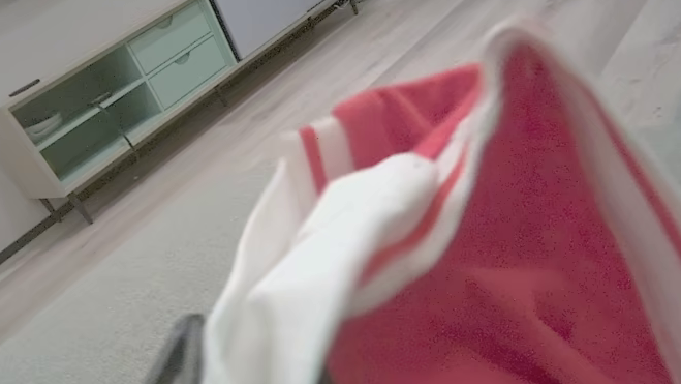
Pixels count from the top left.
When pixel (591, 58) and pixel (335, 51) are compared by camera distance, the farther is pixel (335, 51).
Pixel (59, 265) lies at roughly 158 centimetres from the camera.
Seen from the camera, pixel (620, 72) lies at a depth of 124 centimetres.
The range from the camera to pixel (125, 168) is 222 centimetres.
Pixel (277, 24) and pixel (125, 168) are 96 centimetres apart.
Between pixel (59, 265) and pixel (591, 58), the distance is 160 centimetres.
